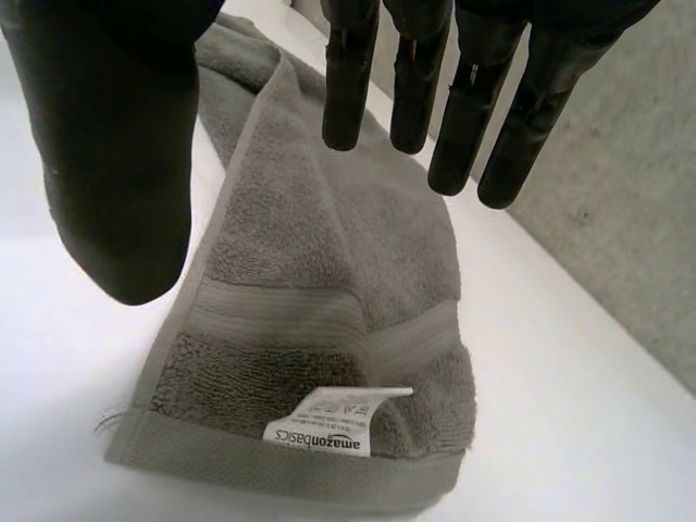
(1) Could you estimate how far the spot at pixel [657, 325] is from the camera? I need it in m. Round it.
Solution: 0.58 m
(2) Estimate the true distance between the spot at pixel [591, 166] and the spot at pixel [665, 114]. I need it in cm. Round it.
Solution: 10 cm
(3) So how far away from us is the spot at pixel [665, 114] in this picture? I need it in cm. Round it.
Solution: 56 cm
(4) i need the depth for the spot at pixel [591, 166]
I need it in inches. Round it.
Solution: 24 in
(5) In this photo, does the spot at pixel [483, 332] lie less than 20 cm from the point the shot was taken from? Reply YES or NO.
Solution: NO
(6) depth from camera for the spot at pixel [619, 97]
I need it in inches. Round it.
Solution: 23 in
